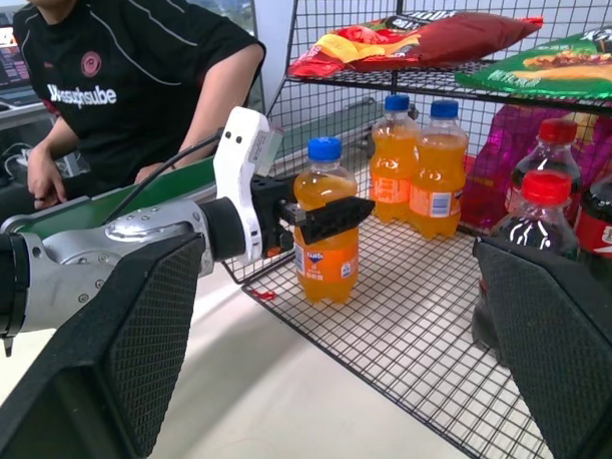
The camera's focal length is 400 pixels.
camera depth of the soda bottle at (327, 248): 35.5 cm
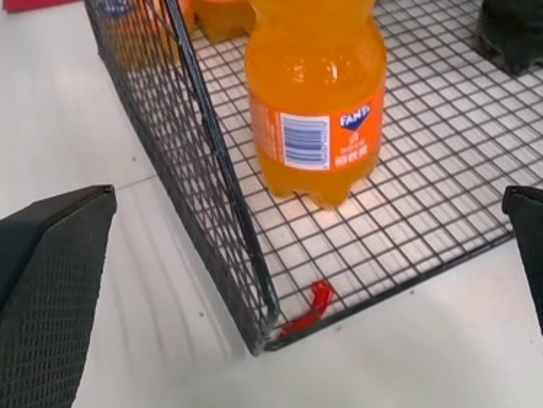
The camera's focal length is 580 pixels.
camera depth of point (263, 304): 18.4 cm
